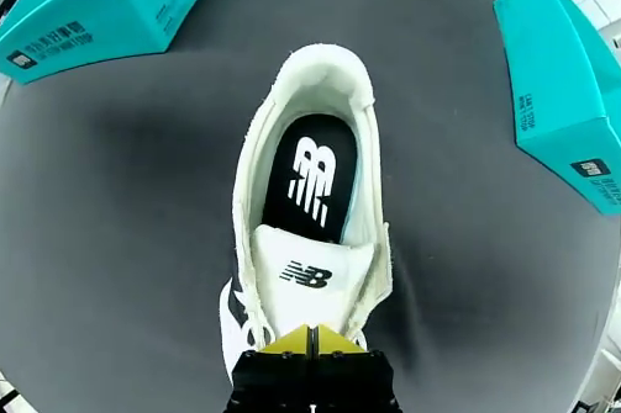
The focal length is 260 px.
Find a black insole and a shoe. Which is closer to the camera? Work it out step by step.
Black insole: pixel (312, 173), depth ~ 17.3 cm
Shoe: pixel (304, 266), depth ~ 12.3 cm
Depths: 12.3 < 17.3
Closer to the camera: shoe
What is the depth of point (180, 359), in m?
0.211
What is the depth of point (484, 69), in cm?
23.0
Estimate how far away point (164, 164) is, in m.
0.203
